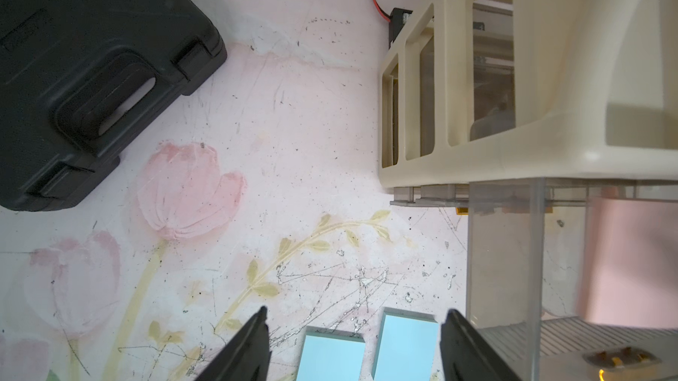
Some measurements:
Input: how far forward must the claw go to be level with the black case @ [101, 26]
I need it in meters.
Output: 0.198 meters along the approach axis.
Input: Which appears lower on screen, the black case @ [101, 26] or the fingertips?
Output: In the shot, the fingertips appear lower than the black case @ [101, 26].
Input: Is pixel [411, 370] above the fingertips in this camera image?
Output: No.
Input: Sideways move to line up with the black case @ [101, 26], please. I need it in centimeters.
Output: Approximately 22.7 centimeters left.
